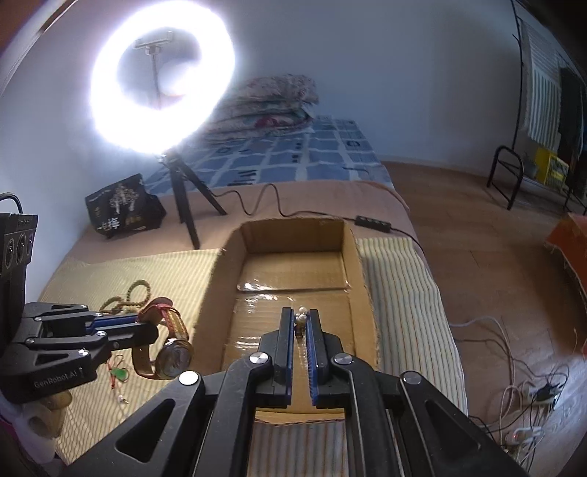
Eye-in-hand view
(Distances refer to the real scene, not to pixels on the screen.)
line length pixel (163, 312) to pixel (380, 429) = 15 centimeters
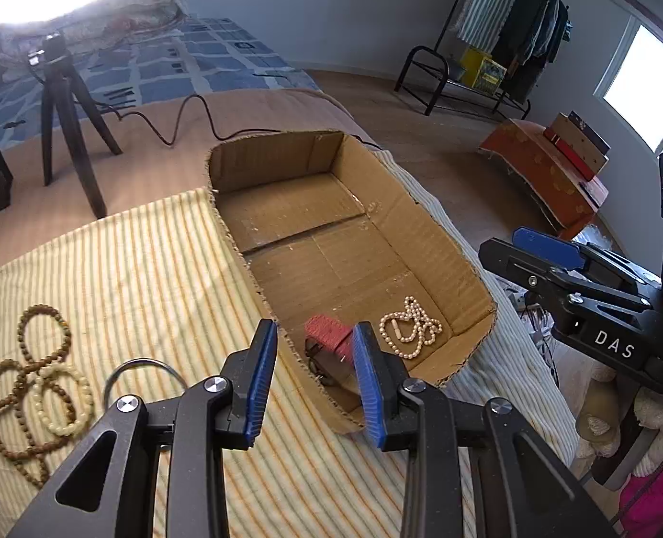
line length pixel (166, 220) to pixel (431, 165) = 116 centimeters
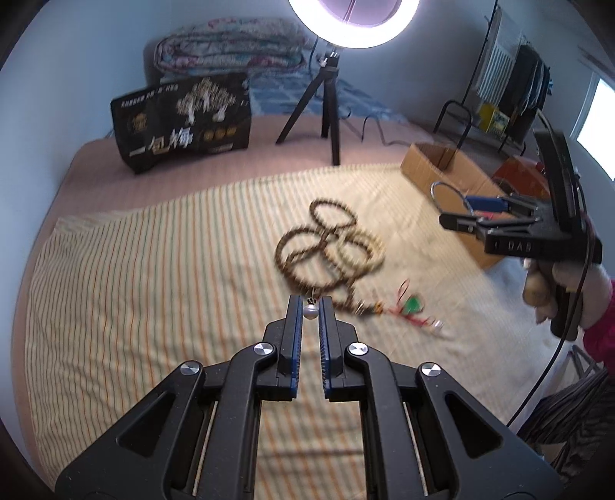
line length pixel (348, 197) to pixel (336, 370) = 30 centimeters
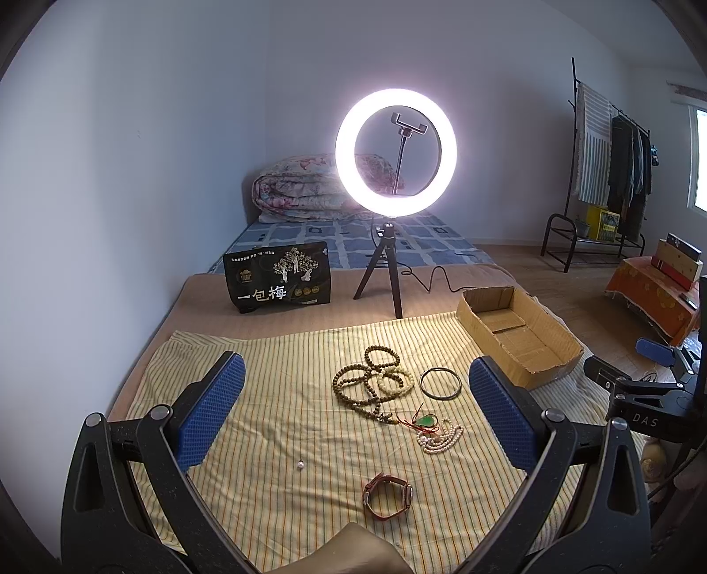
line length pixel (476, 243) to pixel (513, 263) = 42 centimeters
